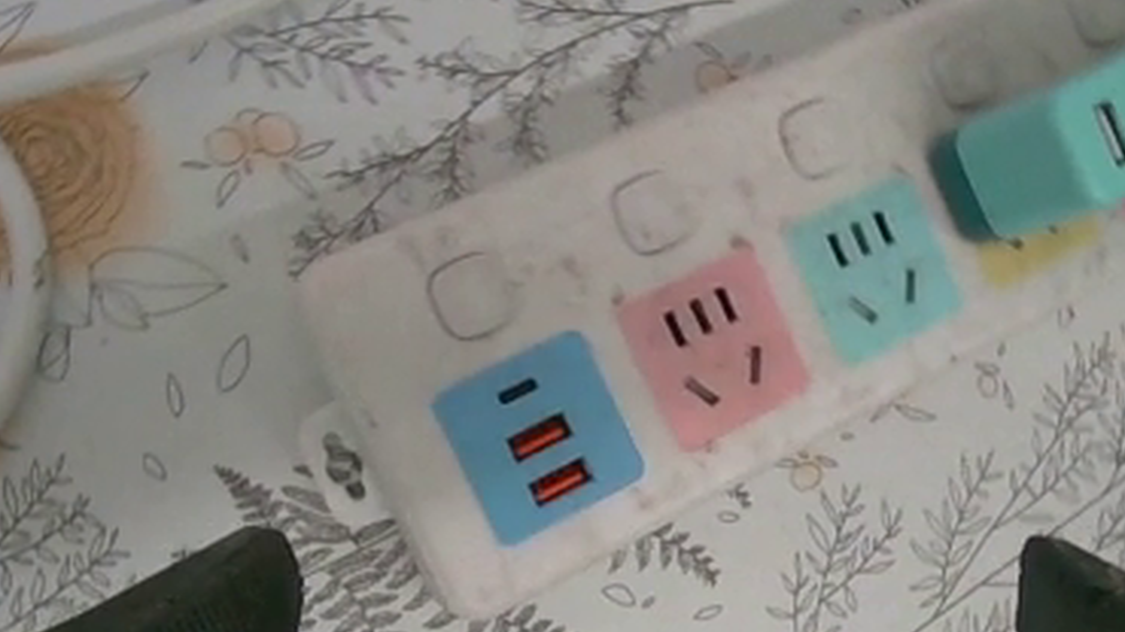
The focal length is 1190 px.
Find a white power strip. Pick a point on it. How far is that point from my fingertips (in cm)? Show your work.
Where the fingertips would meet: pixel (652, 556), depth ≈ 14.9 cm
White power strip: pixel (536, 259), depth ≈ 24.0 cm
Forward = object depth - fingertip depth = 24.0 - 14.9 = 9.1 cm
Right of the fingertips ≈ -2.2 cm
Down from the fingertips ≈ -4.8 cm
Straight-line distance = √(forward² + right² + down²) = √(9.1² + (-2.2)² + (-4.8)²) = 10.5 cm
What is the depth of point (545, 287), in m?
0.24
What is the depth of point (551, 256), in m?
0.24
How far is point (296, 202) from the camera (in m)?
0.26
